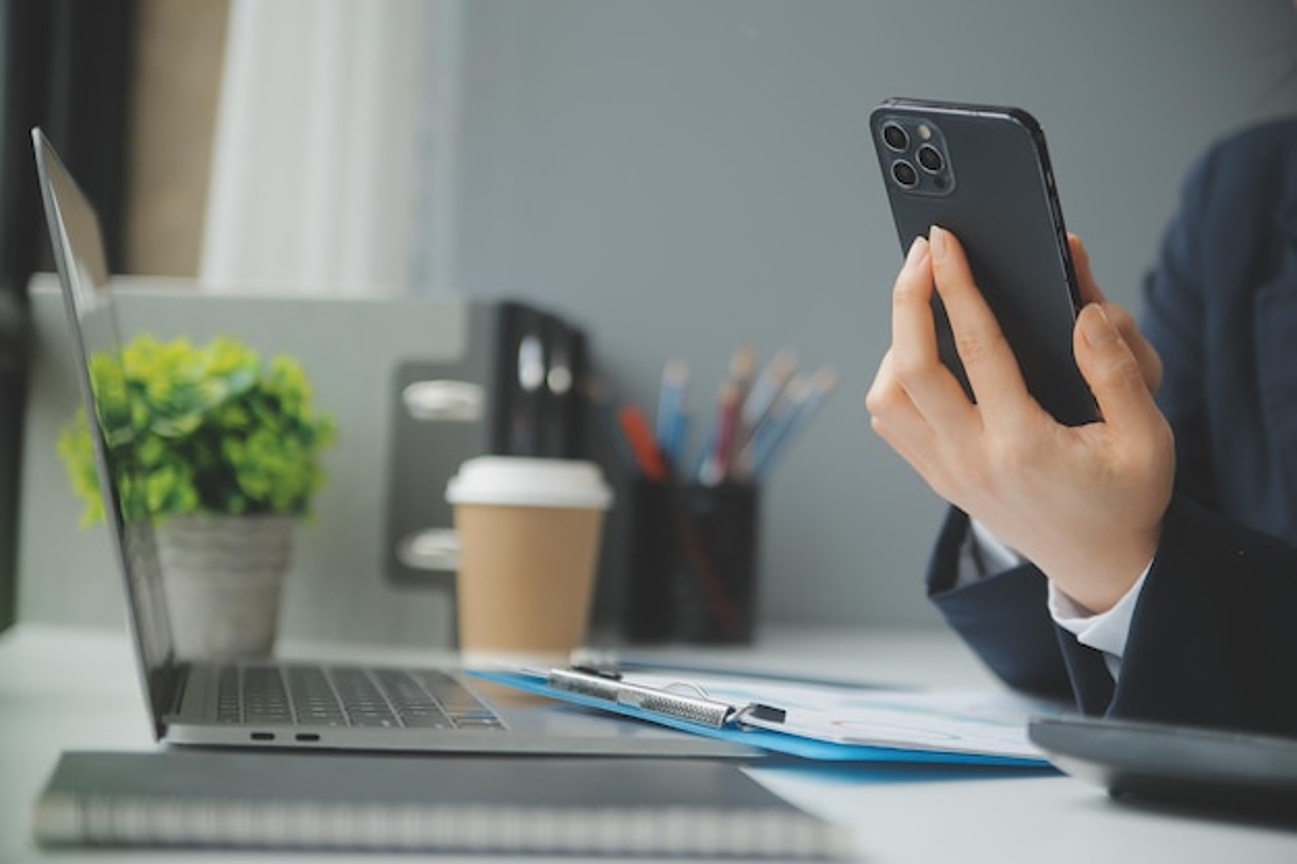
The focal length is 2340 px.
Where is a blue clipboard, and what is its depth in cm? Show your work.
Position in the image: (738, 724)
Edges: (469, 670), (1049, 765)
Size in the image = sqrt((1049 - 469)^2 + (765 - 670)^2) = 588 px
Real size ≈ 20.5 cm
Distance = focal length * real size / size in the image = 2340 * 20.5 / 588 = 81.6 cm
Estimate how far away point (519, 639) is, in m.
1.167
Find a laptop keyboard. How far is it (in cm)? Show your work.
Position in the image: (349, 697)
Edges: (218, 690), (498, 717)
Size in the image = sqrt((498 - 218)^2 + (717 - 690)^2) = 281 px
Real size ≈ 10.6 cm
Distance = focal length * real size / size in the image = 2340 * 10.6 / 281 = 88.3 cm
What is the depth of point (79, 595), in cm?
128.9
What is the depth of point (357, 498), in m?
1.283
